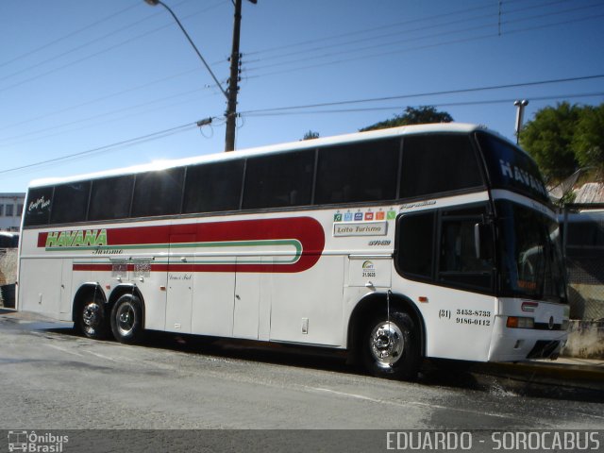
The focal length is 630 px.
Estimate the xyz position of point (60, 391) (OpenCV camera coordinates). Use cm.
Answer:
(-294, 201, 764)

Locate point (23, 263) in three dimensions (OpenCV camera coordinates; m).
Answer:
(-7.49, 1.00, 16.83)

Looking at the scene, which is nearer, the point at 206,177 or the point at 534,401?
the point at 534,401

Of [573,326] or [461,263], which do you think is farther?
[573,326]

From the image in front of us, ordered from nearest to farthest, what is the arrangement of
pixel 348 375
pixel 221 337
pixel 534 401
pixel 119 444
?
1. pixel 119 444
2. pixel 534 401
3. pixel 348 375
4. pixel 221 337

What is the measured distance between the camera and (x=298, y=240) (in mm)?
10844

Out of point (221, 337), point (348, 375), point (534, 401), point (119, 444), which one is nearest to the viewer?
point (119, 444)

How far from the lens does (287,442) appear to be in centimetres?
553

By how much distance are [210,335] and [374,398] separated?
5.20 meters

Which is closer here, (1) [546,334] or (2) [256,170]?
(1) [546,334]

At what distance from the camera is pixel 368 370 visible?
981 centimetres

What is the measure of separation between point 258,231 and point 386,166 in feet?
9.45

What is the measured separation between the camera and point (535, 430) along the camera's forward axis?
623 centimetres

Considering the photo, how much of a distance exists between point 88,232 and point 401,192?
28.3 feet

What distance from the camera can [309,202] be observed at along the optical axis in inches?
424

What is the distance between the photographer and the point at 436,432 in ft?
19.6

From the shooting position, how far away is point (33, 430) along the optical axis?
18.8 ft

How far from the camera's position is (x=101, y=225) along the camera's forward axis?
1473 cm

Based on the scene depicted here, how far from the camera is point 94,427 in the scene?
588 centimetres

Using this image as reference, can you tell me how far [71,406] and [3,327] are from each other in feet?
35.6

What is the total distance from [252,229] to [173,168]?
292 cm

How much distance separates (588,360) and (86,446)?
10.2m

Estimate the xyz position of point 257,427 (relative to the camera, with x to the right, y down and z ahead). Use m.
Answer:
(-0.43, 1.94, 6.05)
